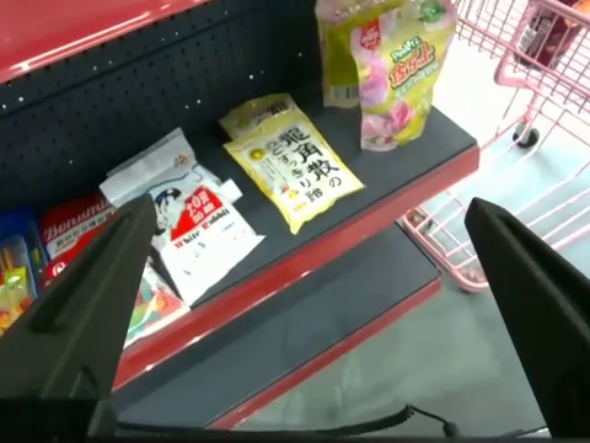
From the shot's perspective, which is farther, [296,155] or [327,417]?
[327,417]

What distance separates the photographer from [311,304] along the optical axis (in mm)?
939

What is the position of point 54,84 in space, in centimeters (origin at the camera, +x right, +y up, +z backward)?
(-31.3, 17.9, -52.7)

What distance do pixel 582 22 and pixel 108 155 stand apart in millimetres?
666

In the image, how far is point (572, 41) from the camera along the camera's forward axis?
1.836 ft

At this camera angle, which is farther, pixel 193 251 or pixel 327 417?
pixel 327 417

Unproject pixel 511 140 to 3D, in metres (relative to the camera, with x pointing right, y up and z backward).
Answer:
(0.653, 0.240, -1.245)

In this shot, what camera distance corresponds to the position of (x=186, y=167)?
1.975ft

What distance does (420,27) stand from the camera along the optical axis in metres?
0.563

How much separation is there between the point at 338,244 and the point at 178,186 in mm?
249

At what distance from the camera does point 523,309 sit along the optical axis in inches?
3.96

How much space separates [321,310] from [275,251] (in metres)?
0.401

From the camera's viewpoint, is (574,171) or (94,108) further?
(574,171)

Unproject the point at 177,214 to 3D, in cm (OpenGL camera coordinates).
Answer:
(-16.3, 0.8, -56.6)

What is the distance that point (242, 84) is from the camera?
68.8 centimetres

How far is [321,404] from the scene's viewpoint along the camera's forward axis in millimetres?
924

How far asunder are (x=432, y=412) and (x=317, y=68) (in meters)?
0.772

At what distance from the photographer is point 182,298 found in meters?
0.535

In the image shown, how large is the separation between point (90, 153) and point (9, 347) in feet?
2.039

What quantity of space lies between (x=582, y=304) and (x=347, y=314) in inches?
33.80

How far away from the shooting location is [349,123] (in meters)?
0.695

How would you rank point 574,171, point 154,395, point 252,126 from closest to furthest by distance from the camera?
point 252,126 < point 154,395 < point 574,171

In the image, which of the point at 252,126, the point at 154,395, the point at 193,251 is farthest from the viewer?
the point at 154,395
